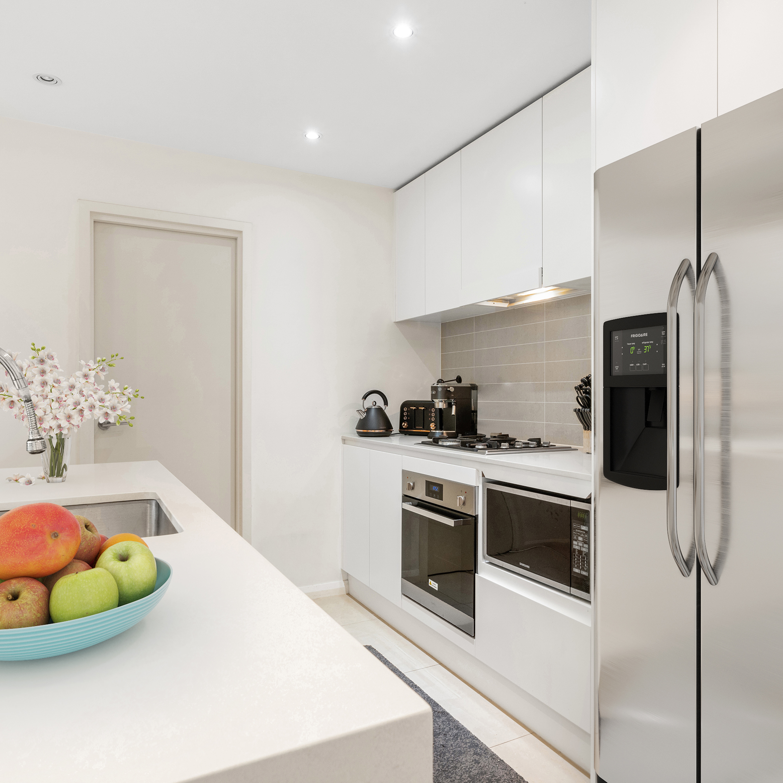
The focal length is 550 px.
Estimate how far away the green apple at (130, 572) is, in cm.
64.5
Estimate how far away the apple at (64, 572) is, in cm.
63.0
